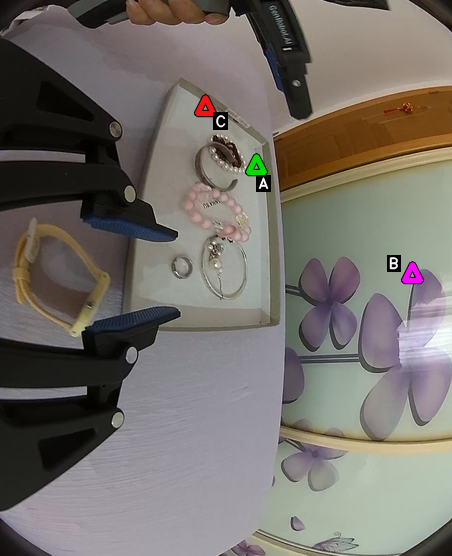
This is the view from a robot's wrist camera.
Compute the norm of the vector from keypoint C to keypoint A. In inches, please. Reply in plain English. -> Taking depth into account, keypoint C and keypoint A are 4.9 in apart.
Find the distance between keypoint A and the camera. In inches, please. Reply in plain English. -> Relative to the camera, keypoint A sits at a depth of 12.5 in.
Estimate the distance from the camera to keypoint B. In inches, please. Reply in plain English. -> The picture puts keypoint B at a depth of 16.7 in.
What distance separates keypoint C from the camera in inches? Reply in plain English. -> From the lens, keypoint C is about 9.5 in away.
